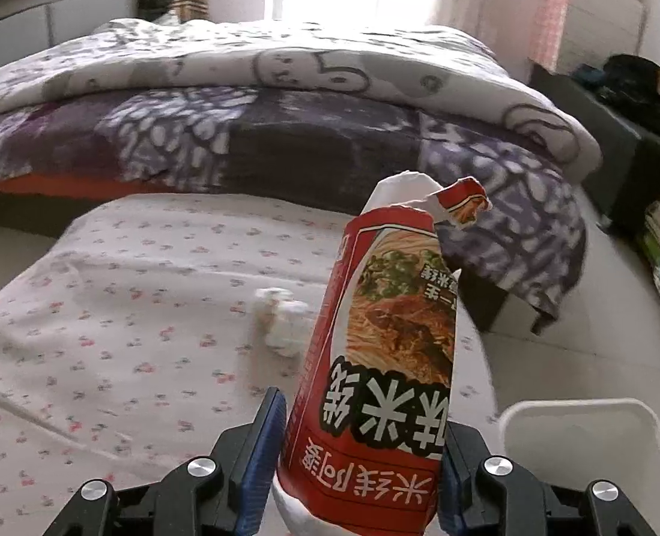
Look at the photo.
deeper object, the point at (531, 35) vs the point at (187, 113): point at (531, 35)
nearer the camera, the point at (192, 165) or the point at (629, 479): point at (629, 479)
closer one (the point at (162, 508), the point at (339, 368)): point at (162, 508)
distance from camera to the point at (452, 407) (m): 0.28
measured distance the point at (452, 407) to the point at (162, 508) (m): 0.27
